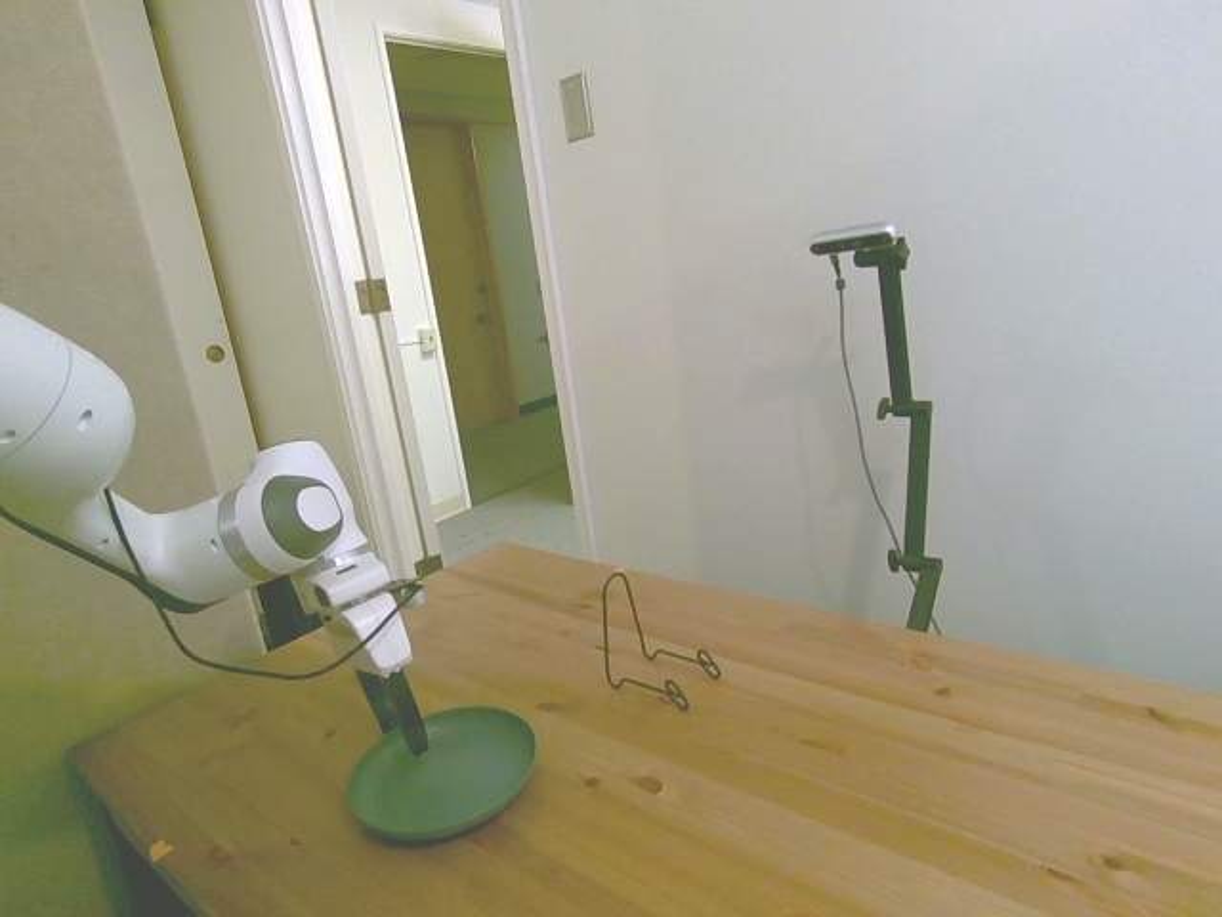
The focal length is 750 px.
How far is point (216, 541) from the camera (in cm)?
68.6
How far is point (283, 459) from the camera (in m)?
0.762
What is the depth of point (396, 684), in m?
0.774
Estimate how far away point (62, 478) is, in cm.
51.1
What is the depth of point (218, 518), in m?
0.689
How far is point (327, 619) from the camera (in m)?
0.796
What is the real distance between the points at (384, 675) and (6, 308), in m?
0.453
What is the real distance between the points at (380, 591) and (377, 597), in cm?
1.0
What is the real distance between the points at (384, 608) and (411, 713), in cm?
12.3
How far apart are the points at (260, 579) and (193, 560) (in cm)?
5.9
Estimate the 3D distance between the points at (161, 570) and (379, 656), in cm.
21.0
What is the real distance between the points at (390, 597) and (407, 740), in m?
0.155
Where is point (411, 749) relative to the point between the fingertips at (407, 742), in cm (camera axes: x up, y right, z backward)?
0.9, 1.6, 4.5
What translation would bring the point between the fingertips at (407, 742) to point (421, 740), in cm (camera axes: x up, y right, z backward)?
1.7, 2.5, 3.9
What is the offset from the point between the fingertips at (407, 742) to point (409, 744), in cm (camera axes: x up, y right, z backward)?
1.5, 1.4, 4.6
